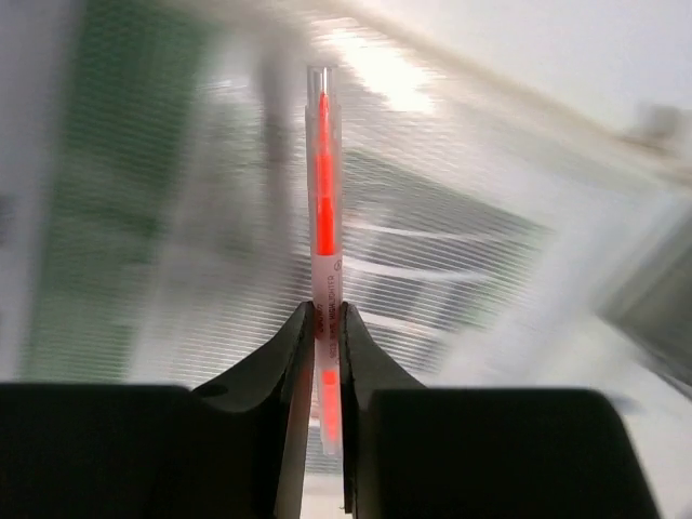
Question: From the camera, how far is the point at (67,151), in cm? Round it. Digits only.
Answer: 13

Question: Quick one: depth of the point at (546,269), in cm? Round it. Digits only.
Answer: 21

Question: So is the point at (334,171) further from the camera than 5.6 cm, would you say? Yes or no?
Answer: Yes.

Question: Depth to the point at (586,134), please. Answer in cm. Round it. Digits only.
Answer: 18

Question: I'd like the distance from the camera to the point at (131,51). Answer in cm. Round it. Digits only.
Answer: 13

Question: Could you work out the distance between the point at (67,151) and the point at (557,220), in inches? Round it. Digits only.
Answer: 8

